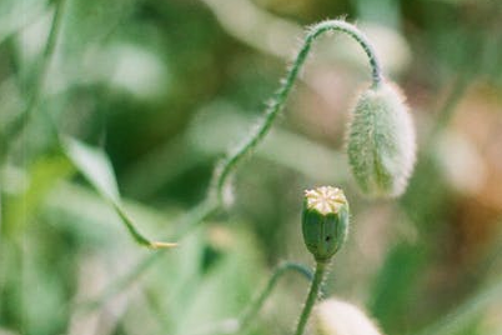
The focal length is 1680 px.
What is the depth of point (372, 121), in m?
0.26
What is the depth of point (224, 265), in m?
0.33
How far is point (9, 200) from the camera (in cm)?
30.8
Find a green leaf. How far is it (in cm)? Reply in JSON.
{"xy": [105, 185], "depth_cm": 27.3}
